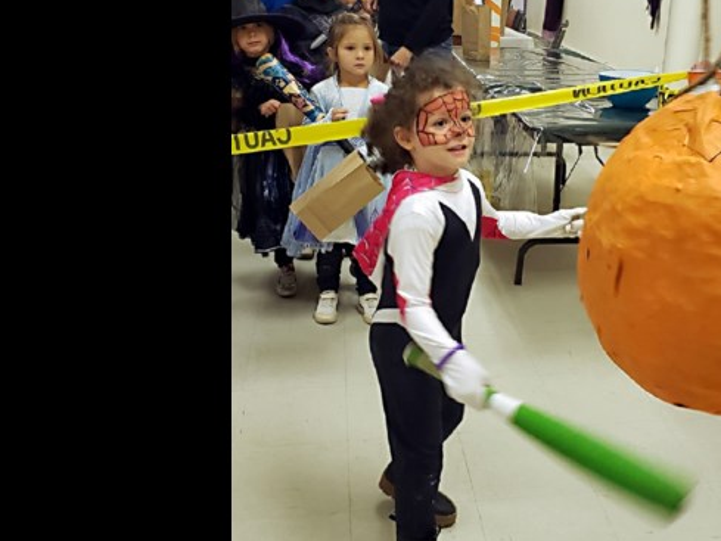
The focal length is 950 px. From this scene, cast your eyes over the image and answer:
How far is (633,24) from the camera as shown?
7.97 meters

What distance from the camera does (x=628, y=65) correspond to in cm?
833

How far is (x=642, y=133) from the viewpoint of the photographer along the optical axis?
1.04 meters

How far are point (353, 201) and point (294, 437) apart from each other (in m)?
0.99

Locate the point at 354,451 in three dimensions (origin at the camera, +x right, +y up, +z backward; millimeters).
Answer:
(-14, -517, -2770)

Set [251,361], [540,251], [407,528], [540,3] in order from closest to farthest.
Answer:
[407,528], [251,361], [540,251], [540,3]

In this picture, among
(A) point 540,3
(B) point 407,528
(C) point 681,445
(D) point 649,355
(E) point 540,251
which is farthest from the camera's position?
(A) point 540,3

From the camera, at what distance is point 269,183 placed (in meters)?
3.69

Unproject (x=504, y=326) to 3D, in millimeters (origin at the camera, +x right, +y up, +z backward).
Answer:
(550, -217, -3610)

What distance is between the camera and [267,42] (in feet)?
11.4

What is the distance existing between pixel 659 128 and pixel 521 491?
66.3 inches

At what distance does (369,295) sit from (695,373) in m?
2.77

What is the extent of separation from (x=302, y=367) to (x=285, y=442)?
1.61ft

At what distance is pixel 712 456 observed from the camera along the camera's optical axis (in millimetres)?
2640

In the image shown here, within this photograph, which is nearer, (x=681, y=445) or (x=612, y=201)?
(x=612, y=201)

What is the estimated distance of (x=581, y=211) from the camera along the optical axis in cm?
157

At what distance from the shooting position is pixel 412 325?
155 cm

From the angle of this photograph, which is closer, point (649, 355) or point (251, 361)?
point (649, 355)

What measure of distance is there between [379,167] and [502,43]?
5.67 metres

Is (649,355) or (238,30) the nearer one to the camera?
(649,355)

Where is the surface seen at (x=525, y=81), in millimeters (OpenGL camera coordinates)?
(823, 950, -4668)

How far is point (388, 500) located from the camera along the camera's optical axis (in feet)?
8.31

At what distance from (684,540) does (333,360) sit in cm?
142
